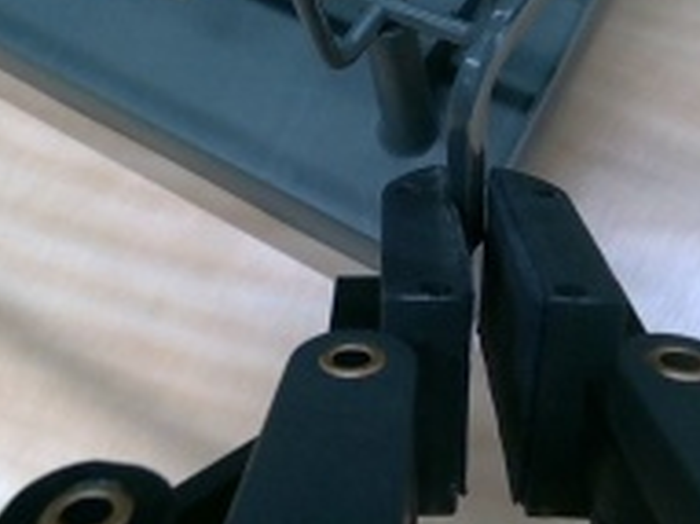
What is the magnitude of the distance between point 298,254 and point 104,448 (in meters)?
0.044

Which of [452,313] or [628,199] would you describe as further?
[628,199]

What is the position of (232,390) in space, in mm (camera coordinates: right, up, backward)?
(-19, -20, -132)

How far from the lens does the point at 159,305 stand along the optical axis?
14.0cm

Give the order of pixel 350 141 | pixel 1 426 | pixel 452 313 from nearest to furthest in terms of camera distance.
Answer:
pixel 452 313 < pixel 350 141 < pixel 1 426

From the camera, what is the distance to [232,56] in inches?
5.04

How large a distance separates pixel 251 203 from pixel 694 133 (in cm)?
7.8

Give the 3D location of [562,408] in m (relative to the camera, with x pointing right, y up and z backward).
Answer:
(0.020, -0.014, -0.075)

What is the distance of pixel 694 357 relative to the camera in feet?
0.230

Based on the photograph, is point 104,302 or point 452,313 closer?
point 452,313

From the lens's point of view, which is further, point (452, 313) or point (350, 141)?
point (350, 141)

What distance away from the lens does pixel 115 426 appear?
0.437ft

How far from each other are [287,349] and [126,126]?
0.049m

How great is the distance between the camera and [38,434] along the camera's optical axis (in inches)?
5.32

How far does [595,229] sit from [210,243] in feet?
0.219

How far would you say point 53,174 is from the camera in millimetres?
156

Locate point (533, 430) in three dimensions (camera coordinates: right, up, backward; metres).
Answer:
(0.017, -0.016, -0.076)

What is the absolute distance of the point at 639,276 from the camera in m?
0.126

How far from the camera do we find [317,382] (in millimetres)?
67

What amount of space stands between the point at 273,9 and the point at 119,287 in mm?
55

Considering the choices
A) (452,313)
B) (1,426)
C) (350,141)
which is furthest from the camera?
(1,426)

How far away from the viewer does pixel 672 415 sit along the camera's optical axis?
6.3cm

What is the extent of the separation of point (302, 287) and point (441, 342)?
0.064 meters
